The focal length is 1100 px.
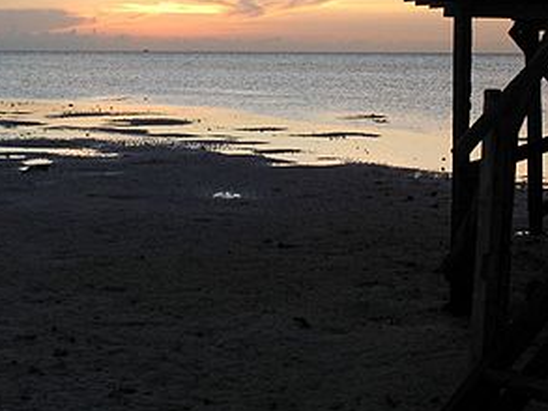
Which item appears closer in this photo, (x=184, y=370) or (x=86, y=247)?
(x=184, y=370)

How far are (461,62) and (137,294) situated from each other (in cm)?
454

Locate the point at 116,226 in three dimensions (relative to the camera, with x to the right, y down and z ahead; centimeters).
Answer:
(-245, 32, 1738)

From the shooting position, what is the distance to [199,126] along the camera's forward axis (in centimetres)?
4209

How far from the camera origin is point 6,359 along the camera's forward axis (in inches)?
398

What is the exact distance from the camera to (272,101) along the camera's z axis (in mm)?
66076

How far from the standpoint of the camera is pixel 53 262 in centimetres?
1461

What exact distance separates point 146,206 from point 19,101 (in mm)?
42900

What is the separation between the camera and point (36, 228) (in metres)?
17.2

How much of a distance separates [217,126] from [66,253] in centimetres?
2746

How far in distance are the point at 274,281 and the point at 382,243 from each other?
2982 mm

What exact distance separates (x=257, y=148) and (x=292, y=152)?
1.37 m

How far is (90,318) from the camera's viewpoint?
38.2 ft

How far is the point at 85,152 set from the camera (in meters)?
30.0

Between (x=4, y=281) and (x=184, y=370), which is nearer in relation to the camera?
(x=184, y=370)

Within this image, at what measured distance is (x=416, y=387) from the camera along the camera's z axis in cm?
927

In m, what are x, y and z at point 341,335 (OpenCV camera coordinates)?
(0.67, 1.27, 10.98)

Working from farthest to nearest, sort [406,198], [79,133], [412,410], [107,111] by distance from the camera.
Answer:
[107,111] → [79,133] → [406,198] → [412,410]

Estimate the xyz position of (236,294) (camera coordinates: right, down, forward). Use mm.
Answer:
(-425, 1008, 12814)

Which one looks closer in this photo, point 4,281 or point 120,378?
point 120,378

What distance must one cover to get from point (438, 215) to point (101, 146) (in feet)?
50.3

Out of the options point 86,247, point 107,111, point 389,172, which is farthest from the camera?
point 107,111

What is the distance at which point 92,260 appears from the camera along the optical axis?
14.7 meters
